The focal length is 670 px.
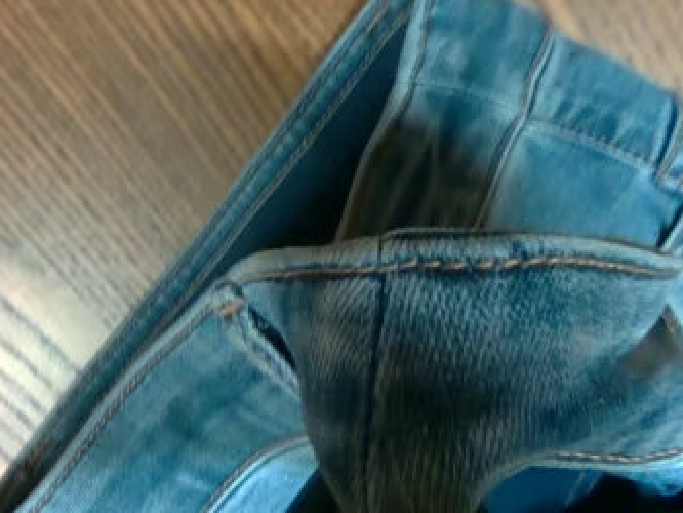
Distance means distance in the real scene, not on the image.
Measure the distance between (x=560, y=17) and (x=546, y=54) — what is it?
0.011 meters

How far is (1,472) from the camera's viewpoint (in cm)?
21.4

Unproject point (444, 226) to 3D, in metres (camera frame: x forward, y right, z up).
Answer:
(0.192, 0.030, 0.009)

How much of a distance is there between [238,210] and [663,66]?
127mm

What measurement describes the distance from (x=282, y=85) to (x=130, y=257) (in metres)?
0.065

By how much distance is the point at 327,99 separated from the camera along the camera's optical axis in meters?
0.183

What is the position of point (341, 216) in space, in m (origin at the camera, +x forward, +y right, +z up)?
(0.191, 0.000, 0.011)

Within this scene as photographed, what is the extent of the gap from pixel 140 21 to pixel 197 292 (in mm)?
75

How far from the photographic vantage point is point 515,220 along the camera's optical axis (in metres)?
0.191

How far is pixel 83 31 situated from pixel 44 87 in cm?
1.8

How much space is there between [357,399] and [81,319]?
0.139 meters

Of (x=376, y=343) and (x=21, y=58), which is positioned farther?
(x=21, y=58)

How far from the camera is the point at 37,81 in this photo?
0.599 feet

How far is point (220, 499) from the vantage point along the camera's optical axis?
20.3cm

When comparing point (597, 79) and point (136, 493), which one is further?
point (136, 493)

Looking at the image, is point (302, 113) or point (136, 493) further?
point (136, 493)

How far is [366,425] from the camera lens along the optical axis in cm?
8.5

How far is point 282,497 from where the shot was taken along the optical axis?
0.660 feet

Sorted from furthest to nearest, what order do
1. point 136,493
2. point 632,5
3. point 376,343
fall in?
point 136,493
point 632,5
point 376,343

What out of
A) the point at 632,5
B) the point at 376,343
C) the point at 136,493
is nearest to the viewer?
the point at 376,343

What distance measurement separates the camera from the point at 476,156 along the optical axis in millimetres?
188

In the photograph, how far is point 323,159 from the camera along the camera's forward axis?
187mm

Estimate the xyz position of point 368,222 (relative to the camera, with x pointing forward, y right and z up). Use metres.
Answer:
(0.191, 0.008, 0.010)
